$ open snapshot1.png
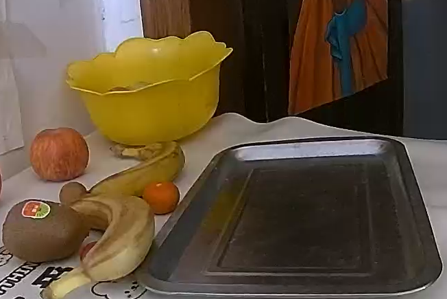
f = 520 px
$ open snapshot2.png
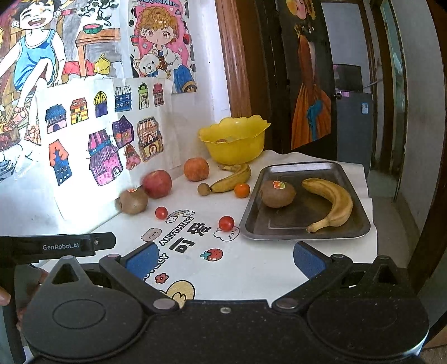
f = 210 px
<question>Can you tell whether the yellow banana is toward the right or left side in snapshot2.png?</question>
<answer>right</answer>
